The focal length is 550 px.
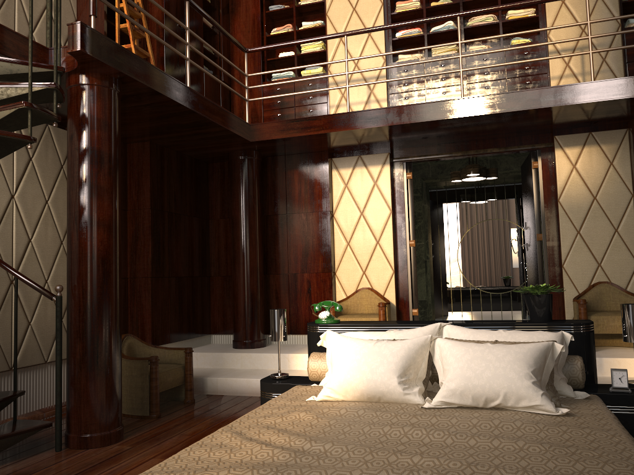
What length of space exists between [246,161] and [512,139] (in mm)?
2557

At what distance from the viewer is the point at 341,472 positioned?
59.2 inches

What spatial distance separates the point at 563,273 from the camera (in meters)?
4.86

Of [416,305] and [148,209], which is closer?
[148,209]

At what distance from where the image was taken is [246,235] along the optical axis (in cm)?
531

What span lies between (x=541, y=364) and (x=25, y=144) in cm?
260

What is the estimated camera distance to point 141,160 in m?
4.93

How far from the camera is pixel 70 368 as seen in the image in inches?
126

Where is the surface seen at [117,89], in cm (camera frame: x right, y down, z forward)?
(-124, -92, 341)

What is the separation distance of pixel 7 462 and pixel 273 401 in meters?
1.60

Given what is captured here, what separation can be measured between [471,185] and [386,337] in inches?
183

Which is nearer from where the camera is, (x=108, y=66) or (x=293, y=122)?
(x=108, y=66)

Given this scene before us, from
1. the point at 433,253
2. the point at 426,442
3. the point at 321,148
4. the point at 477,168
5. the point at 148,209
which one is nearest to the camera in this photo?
the point at 426,442

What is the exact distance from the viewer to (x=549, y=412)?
2096 mm

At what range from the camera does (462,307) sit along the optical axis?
695 centimetres

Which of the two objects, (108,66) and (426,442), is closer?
(426,442)

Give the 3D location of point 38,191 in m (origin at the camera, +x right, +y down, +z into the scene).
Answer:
(-2.02, -0.33, 3.98)

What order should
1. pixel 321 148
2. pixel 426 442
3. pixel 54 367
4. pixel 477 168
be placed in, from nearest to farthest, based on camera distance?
1. pixel 426 442
2. pixel 54 367
3. pixel 321 148
4. pixel 477 168

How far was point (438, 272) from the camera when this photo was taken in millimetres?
7066

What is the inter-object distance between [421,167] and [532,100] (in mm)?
2607

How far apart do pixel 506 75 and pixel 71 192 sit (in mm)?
3964

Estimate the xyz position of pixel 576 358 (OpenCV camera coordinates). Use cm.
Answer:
(124, 58, 262)

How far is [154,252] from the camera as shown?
488cm
